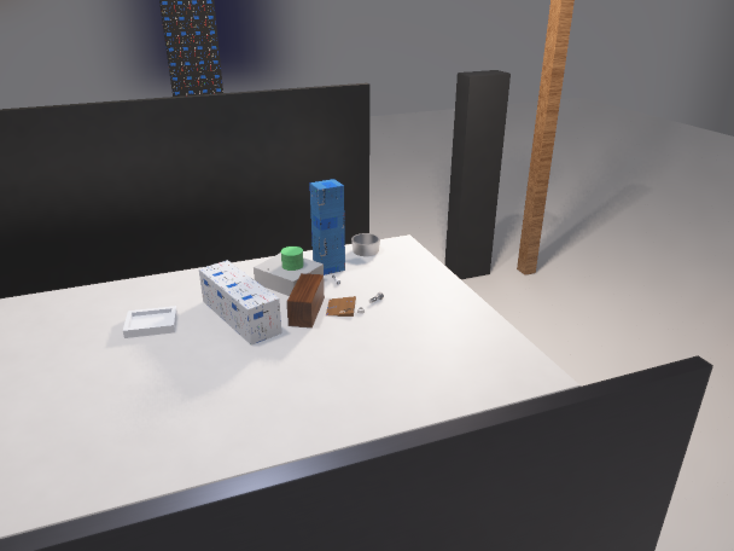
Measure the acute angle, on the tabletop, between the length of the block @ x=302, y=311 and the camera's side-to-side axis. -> 82 deg
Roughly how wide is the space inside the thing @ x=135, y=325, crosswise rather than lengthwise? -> 2 inches
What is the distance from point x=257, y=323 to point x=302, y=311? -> 3 inches
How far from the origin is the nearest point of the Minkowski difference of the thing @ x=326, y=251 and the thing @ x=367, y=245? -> 2 inches
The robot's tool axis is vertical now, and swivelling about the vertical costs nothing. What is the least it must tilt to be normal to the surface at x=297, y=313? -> 90 deg
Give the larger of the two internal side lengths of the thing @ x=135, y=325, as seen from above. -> 3 inches
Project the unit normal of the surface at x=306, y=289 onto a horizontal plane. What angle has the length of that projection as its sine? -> 0 deg
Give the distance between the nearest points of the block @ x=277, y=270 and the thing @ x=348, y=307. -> 2 inches
